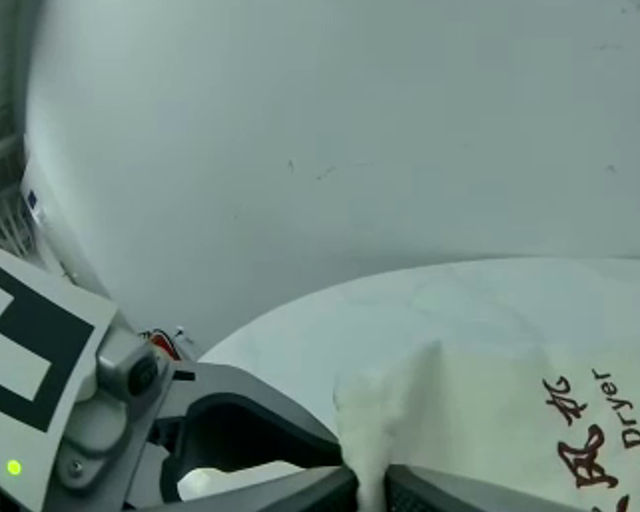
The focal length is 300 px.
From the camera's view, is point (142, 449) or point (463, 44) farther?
point (463, 44)

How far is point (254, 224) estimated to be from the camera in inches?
28.88

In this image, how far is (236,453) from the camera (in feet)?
0.511

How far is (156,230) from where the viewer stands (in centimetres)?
110.1

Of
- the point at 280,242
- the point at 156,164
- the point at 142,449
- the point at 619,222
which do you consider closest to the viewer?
the point at 142,449

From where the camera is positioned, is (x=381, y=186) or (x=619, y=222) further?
(x=381, y=186)

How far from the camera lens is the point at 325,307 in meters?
0.474

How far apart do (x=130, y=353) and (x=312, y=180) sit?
489 mm

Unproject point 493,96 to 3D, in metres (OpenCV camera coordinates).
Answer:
(0.205, -0.210, 0.328)

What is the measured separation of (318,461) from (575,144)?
1.404 ft

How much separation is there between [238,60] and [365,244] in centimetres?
41.9

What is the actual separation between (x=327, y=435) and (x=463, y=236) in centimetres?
37.9

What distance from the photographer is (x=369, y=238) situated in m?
0.548

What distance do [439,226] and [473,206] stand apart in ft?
0.210

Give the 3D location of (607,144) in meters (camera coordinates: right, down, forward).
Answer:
(0.326, -0.153, 0.259)

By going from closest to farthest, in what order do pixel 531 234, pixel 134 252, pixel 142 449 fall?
pixel 142 449
pixel 531 234
pixel 134 252

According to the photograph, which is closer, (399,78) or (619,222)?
(619,222)

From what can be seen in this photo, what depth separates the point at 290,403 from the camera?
0.168 m

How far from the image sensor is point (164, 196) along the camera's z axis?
0.940 metres

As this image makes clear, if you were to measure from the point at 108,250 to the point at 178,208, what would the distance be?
3.727ft

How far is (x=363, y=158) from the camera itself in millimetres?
485

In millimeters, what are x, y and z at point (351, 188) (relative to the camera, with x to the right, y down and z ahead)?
(53, -118, 524)

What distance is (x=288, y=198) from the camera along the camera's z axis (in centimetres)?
62.7
